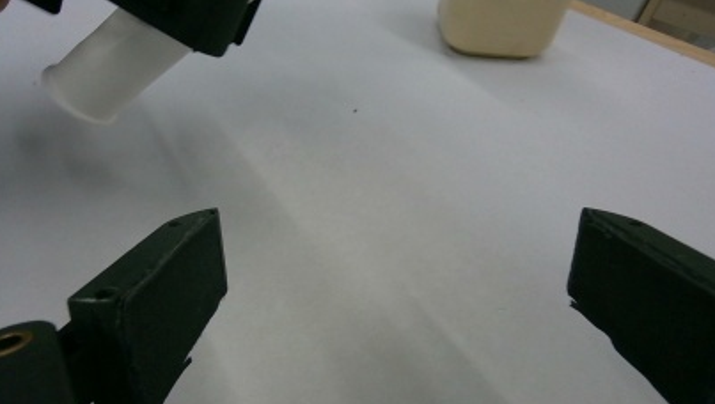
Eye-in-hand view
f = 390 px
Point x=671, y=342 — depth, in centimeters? About 5.9 centimeters.
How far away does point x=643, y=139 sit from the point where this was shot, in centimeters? About 23.1 centimeters.
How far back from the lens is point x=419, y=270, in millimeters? About 161 millimeters.
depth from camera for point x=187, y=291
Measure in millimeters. About 75 millimeters.
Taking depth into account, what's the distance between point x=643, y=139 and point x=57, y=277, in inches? About 12.2 inches.
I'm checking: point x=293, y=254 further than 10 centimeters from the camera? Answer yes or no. Yes.
